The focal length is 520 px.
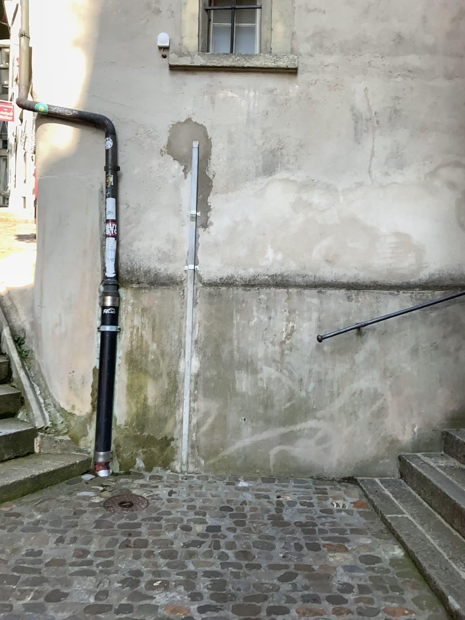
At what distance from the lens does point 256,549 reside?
8.28 feet

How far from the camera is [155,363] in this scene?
3578mm

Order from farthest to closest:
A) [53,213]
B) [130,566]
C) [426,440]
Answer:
[53,213]
[426,440]
[130,566]

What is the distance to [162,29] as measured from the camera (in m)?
3.69

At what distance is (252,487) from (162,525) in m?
0.72

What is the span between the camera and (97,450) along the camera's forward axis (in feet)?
11.4

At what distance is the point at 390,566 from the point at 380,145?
2.74 m

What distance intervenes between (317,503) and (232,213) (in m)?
2.01

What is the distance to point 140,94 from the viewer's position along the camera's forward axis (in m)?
3.72

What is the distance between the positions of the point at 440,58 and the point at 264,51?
1270mm

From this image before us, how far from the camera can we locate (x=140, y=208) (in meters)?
3.70

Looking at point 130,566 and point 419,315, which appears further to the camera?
point 419,315

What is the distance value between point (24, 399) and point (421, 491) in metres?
2.72

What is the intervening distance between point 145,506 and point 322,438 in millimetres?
1278

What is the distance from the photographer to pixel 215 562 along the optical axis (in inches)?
94.9

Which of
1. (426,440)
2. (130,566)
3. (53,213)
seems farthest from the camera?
(53,213)

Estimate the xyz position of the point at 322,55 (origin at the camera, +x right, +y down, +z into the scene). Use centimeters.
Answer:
(64, -181, 371)

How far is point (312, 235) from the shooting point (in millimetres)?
3686

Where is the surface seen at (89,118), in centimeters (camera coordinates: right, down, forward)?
(-103, -136, 371)

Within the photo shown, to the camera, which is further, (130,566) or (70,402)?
(70,402)

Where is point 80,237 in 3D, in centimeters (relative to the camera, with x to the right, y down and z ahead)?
(-109, -50, 368)

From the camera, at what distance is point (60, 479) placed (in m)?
3.24
